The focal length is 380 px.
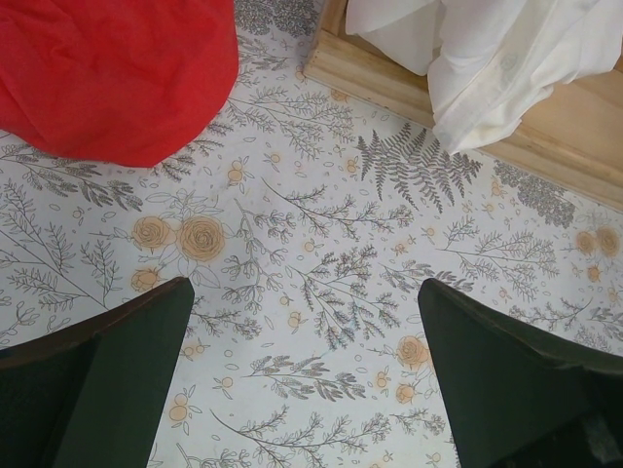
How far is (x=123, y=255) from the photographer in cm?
30.2

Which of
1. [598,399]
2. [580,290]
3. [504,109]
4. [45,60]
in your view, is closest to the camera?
[598,399]

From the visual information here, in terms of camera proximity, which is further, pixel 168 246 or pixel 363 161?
pixel 363 161

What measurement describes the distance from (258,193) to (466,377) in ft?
0.890

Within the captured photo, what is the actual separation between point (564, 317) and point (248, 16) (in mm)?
478

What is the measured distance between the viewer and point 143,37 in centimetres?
31.2

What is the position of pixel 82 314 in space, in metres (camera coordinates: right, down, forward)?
(-0.177, 0.057, 0.285)

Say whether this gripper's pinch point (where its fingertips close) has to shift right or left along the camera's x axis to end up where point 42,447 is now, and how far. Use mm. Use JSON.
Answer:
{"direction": "left", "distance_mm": 47}

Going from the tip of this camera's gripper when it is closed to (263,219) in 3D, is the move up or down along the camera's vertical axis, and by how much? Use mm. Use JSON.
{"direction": "up", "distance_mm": 36}

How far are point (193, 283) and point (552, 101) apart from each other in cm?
49.5

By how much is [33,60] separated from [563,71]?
42.6cm

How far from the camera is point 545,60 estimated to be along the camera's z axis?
31.7 centimetres

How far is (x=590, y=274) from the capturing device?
457 mm

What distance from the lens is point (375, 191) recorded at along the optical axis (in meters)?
0.386

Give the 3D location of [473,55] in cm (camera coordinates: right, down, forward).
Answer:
(11.2, -12.9, 26.3)

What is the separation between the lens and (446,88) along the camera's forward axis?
1.012 ft

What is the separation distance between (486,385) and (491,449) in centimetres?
1.5

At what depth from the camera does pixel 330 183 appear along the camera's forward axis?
37.3cm

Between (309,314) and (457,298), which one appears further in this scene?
(309,314)

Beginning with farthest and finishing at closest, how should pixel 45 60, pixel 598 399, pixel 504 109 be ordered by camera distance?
1. pixel 504 109
2. pixel 45 60
3. pixel 598 399

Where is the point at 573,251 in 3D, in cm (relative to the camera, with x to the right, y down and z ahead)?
(31.6, 1.5, 45.6)

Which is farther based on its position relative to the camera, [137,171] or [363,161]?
[363,161]

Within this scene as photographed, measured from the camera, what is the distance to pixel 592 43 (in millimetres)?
370

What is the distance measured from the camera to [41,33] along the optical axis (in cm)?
27.7

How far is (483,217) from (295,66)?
262 mm

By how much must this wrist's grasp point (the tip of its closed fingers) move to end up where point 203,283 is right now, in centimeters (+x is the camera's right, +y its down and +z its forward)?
(-8.9, 1.9, 16.8)

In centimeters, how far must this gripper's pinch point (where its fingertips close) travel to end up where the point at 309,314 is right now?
19.6
